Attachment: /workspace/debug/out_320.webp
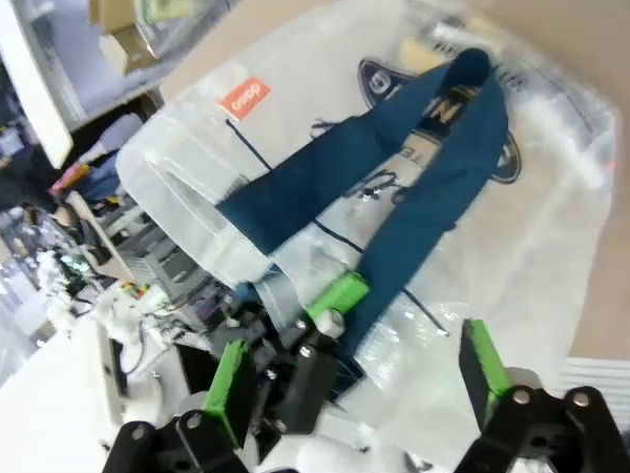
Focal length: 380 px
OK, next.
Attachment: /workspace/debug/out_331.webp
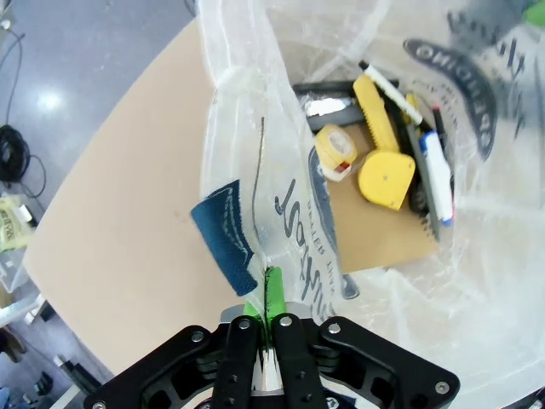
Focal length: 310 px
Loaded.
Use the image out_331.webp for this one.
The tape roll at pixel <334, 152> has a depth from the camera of 30.7 centimeters.
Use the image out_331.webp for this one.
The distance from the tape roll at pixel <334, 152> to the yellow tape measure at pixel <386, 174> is 5.9 centimeters.
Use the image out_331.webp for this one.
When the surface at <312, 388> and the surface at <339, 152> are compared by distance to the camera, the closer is the surface at <312, 388>.
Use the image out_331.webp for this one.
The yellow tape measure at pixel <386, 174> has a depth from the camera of 30.5 centimeters.
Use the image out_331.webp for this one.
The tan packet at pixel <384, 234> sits 32.2 centimeters from the camera.
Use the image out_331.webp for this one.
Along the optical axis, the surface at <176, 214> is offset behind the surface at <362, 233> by 7.2 centimeters.
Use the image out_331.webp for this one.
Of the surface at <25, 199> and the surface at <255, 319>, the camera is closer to the surface at <255, 319>.
